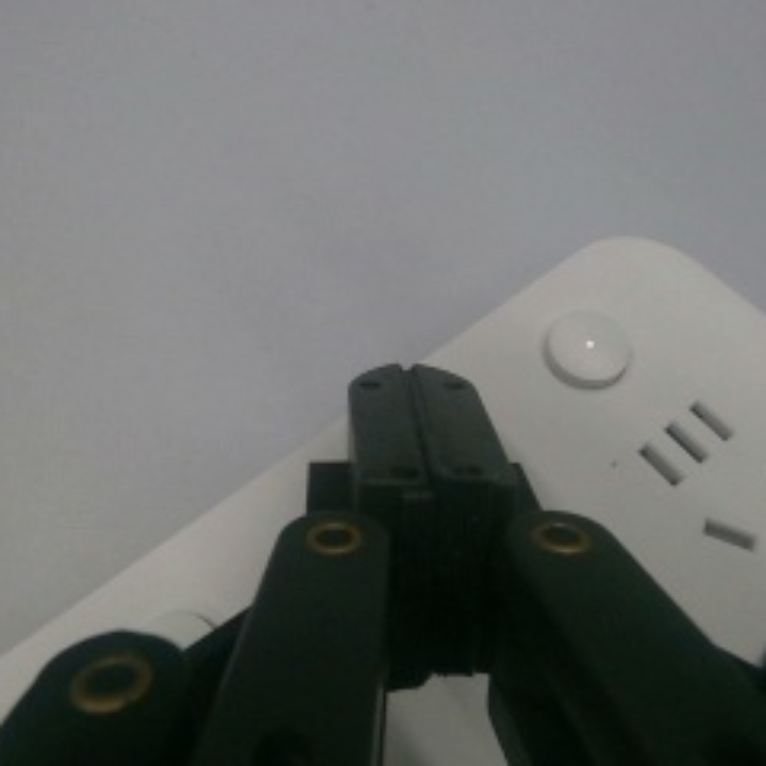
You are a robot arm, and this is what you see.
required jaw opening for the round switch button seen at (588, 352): 1.4 centimeters
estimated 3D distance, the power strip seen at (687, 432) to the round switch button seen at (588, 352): 2.0 centimeters
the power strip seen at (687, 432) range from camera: 11.3 centimeters
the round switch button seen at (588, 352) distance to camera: 11.9 centimeters
